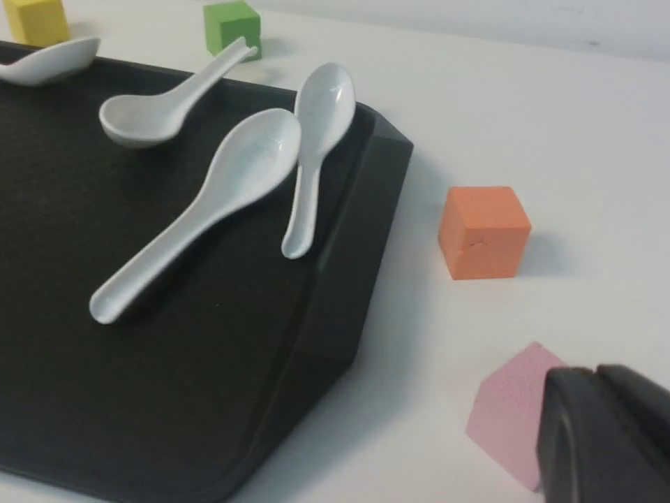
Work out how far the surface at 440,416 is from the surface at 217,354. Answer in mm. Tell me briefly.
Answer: Looks like 94 mm.
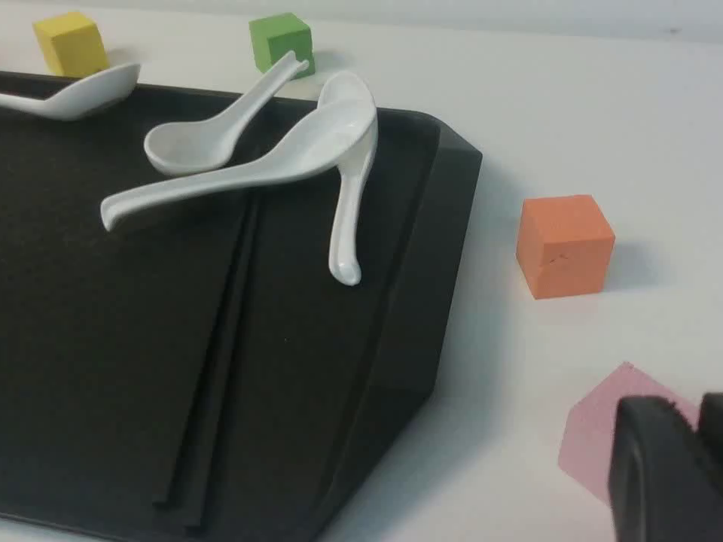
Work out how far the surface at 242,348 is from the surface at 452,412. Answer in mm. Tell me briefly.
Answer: Looks like 89 mm.
